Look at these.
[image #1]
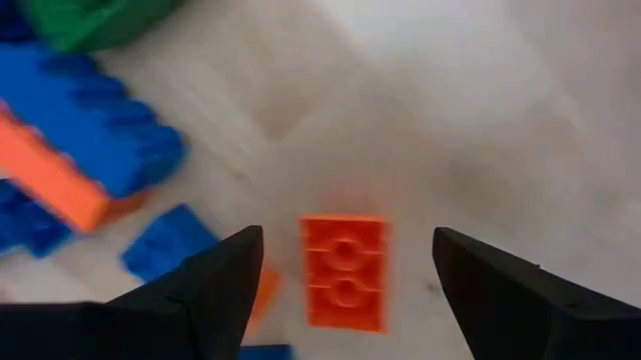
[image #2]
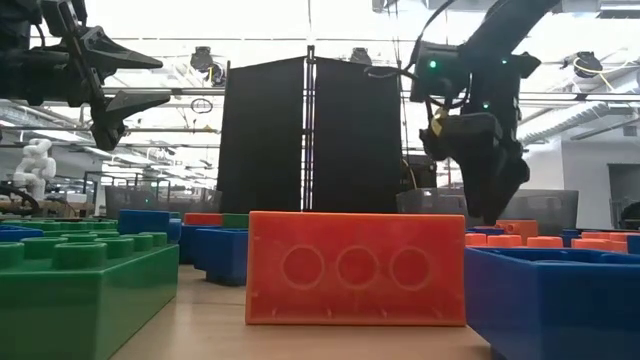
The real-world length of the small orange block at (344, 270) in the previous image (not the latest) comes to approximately 45 mm.
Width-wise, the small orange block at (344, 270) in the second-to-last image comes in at 30 mm.
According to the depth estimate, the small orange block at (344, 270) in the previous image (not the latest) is 122 mm from the camera.
